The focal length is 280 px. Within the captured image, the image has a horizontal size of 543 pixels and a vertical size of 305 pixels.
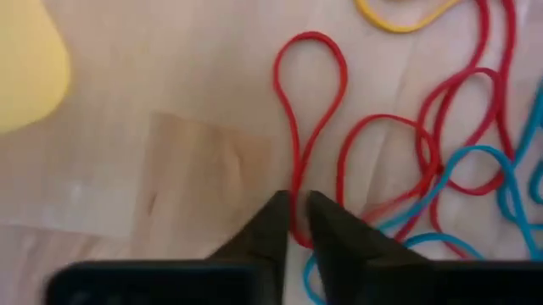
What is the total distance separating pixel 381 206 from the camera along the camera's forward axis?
97mm

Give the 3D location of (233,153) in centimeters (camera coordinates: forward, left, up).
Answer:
(8.5, 1.2, 0.0)

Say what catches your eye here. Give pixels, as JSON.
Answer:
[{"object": "red band", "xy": [310, 101]}]

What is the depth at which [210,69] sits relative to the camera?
79 mm

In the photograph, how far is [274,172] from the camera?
0.088m

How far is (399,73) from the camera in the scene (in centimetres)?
8.7

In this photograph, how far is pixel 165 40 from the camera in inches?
2.95

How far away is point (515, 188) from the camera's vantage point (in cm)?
10.2

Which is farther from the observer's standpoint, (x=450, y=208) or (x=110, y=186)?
(x=450, y=208)

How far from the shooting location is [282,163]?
0.289 feet

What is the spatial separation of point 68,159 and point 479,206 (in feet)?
0.463

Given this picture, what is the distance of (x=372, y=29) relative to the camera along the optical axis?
83mm

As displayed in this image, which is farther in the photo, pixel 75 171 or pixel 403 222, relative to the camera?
pixel 403 222

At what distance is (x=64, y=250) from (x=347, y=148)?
0.309 ft

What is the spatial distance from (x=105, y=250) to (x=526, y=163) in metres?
0.152

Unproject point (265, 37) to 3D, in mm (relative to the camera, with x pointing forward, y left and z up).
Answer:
(79, 3, 34)

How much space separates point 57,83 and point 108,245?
5.0cm
